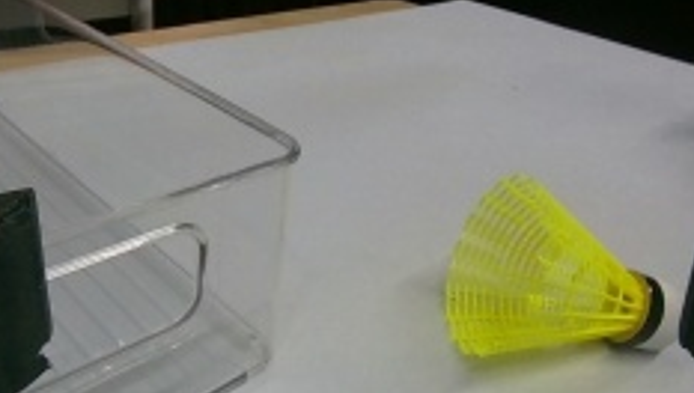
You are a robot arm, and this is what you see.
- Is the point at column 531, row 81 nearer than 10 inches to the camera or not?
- No.
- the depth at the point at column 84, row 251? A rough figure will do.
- 5 inches.
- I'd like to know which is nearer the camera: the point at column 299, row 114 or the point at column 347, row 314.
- The point at column 347, row 314.
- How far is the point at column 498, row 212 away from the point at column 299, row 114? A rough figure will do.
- 7 inches.
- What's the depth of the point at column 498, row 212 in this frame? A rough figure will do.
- 10 inches.
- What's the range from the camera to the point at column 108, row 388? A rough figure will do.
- 7 inches.
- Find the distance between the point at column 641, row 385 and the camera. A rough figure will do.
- 9 inches.
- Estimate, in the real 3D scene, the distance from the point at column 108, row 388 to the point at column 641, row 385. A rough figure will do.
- 7 inches.
